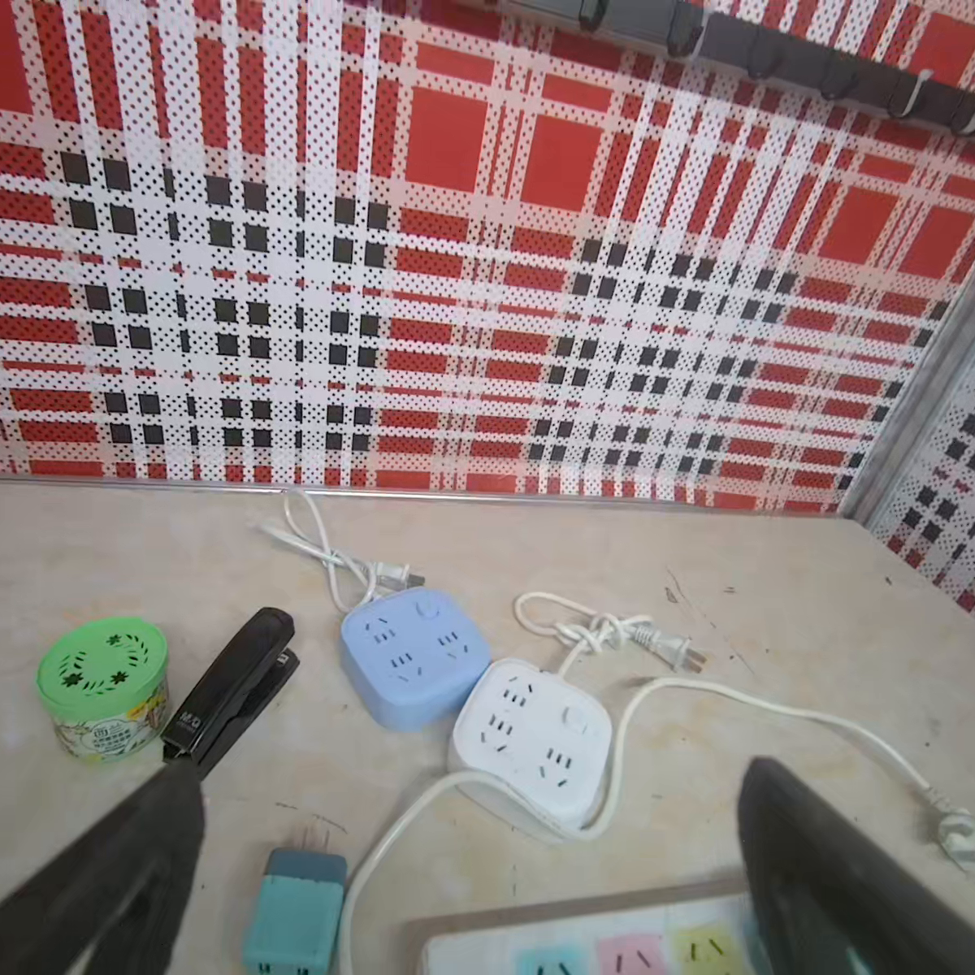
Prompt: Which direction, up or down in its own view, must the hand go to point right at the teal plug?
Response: Down

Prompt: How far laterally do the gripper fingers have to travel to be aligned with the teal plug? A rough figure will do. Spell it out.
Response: Left: eight centimetres

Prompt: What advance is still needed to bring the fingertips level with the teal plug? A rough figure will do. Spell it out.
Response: Eight centimetres

